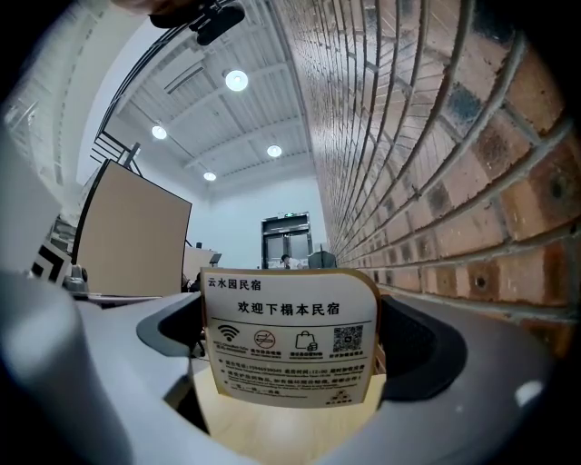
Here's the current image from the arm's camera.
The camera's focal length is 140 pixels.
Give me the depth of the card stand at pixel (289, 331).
Roughly 67 mm.
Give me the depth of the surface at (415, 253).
Roughly 229 mm.
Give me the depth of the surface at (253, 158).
Roughly 5597 mm.
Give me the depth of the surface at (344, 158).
Roughly 681 mm.
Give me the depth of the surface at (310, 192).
Roughly 5191 mm.
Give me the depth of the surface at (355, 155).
Roughly 505 mm.
